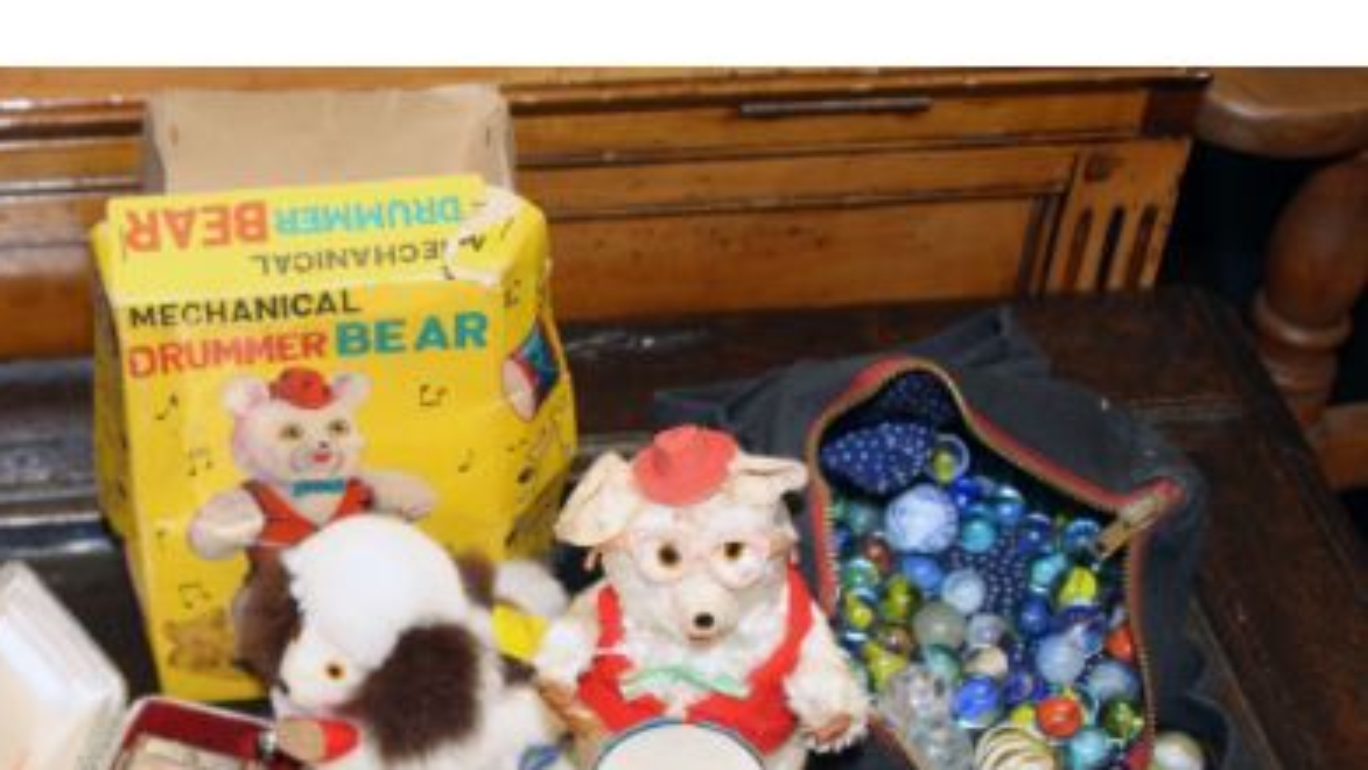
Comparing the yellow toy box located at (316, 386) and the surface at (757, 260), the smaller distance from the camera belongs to the yellow toy box located at (316, 386).
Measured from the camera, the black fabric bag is 0.95m away.
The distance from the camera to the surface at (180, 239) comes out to 0.89m.
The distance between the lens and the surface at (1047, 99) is 1.02m.
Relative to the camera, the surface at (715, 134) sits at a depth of 1.02m.
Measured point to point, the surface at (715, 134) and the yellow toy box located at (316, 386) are 0.18m apart.
